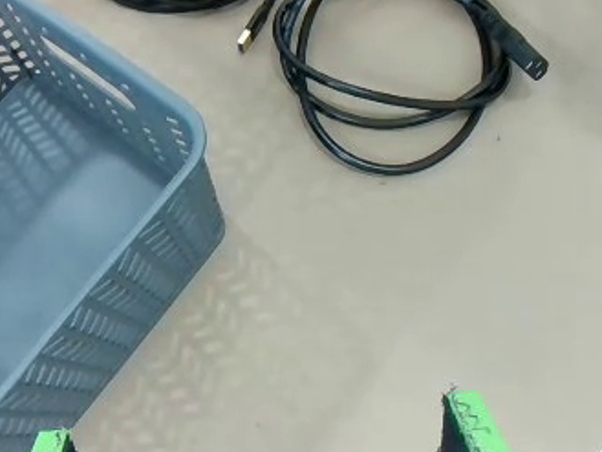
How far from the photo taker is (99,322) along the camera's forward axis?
32.3cm

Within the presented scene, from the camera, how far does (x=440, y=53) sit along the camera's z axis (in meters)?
0.442

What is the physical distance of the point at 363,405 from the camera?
38.0cm

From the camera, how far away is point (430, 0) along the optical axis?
0.455 m

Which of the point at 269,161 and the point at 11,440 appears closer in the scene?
the point at 11,440

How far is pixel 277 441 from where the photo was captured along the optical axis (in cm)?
37.6

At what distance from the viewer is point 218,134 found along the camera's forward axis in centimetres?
43.3

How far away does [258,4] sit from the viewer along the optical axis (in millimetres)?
461

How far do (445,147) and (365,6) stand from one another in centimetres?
12.2

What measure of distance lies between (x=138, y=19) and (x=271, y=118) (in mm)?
133

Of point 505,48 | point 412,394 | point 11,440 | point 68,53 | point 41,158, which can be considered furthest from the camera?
point 41,158

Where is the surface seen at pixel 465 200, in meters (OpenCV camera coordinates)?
(0.104, -0.016, 0.411)

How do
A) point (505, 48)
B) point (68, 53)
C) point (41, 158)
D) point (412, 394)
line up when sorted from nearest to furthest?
point (68, 53) → point (412, 394) → point (505, 48) → point (41, 158)

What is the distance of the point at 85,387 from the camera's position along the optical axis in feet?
1.177

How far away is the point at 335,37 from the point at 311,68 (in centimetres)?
3.0

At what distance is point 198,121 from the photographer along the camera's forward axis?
292 mm

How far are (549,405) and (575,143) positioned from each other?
0.172 metres

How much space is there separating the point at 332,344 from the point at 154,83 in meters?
0.187

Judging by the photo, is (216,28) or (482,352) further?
(216,28)

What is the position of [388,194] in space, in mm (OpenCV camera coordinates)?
(56, -20, 415)

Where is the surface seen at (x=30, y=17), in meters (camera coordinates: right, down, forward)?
(-0.150, -0.117, 0.336)

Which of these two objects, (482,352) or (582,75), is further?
(582,75)

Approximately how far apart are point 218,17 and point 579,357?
0.336 m
